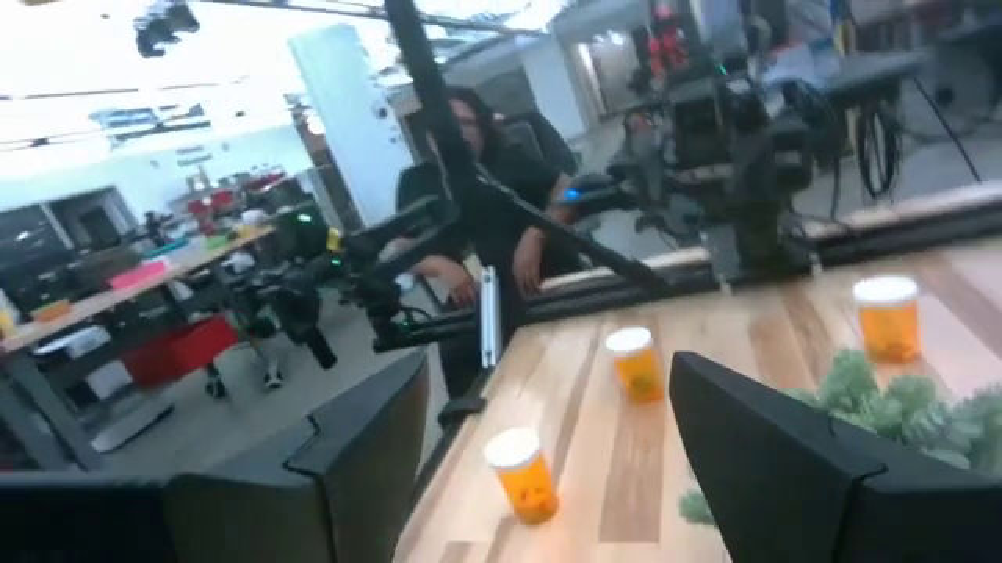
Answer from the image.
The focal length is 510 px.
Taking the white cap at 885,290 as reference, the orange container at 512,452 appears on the left side in the photo.
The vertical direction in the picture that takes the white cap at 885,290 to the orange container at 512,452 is down.
